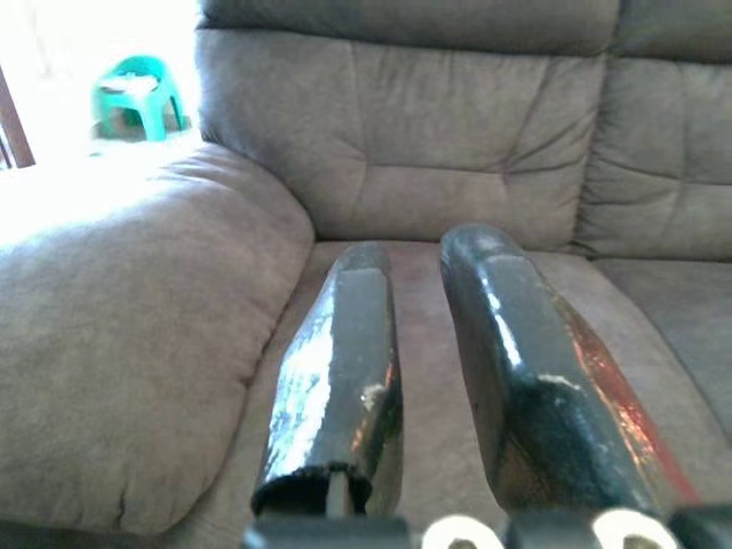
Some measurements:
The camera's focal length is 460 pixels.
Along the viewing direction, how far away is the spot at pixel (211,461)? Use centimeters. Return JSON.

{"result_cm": 35.7}

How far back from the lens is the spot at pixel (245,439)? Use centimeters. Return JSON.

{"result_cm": 40.3}

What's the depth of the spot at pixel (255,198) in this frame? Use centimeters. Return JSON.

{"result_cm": 64.8}

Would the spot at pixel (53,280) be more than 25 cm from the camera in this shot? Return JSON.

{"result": true}

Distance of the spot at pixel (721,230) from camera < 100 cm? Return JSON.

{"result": true}

